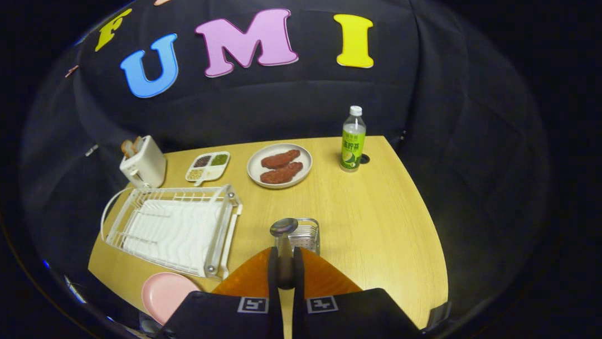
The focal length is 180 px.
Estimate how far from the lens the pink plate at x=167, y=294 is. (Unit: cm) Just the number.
22.9
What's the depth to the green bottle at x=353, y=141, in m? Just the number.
0.463
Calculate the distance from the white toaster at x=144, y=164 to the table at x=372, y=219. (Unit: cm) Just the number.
71.5
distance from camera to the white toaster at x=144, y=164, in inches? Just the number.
17.4
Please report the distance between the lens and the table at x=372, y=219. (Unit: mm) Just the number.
406
